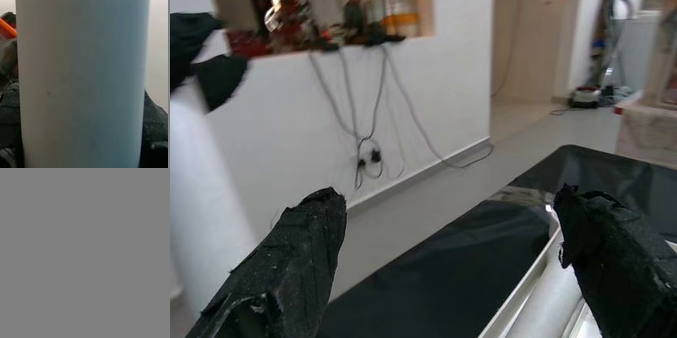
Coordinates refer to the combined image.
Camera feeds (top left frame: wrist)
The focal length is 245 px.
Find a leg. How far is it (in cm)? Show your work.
Position in the image: (83, 54)
Endpoints: (19, 60), (145, 60)
Apparent span = 145 - 19 = 126 px
Physical span ≈ 3.1 cm
Depth = focal length * physical span / apparent span = 245 * 3.1 / 126 = 6.0 cm
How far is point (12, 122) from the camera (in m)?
0.07
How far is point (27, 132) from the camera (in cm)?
6.0
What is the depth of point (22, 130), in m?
0.06
